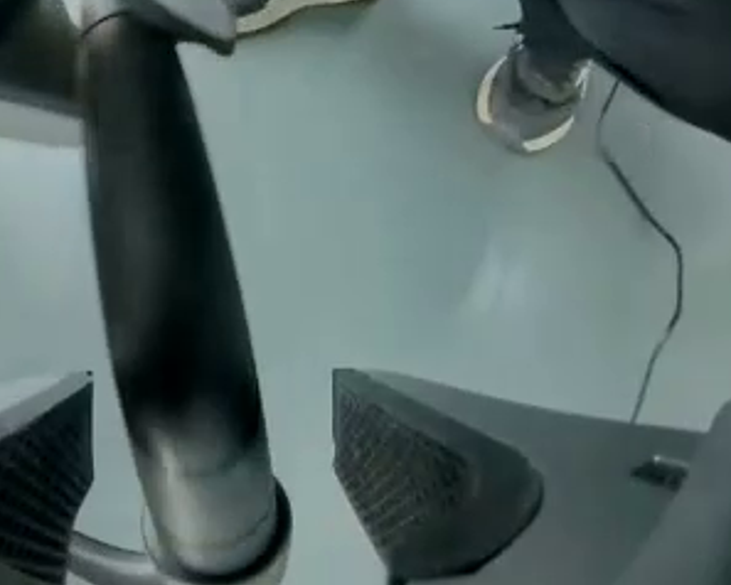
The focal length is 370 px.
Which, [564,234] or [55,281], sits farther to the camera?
[564,234]

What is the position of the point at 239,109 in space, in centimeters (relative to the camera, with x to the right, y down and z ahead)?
(-13.5, -21.1, 37.8)

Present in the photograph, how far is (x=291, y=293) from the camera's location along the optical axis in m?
0.354

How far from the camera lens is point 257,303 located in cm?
34.5

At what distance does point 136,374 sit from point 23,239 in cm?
39.6

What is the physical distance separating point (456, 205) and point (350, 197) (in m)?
0.109

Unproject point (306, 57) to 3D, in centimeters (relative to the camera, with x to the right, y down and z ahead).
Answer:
(-5.6, -29.0, 40.5)

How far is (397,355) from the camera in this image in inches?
14.30

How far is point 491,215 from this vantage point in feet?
1.303

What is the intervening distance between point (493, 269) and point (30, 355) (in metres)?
0.479

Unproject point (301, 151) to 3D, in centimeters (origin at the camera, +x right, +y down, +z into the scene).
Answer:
(-6.3, -15.1, 38.0)

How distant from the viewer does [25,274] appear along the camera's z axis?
0.966 feet

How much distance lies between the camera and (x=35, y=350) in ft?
0.949

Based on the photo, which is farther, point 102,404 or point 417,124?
point 417,124

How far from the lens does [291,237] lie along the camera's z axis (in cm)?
36.2

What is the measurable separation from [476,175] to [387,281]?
0.152 m

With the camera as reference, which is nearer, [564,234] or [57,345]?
[57,345]

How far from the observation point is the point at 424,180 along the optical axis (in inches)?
15.49

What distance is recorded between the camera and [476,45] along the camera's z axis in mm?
439

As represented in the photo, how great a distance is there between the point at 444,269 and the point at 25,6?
0.376m

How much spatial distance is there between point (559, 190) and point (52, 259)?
56.2cm
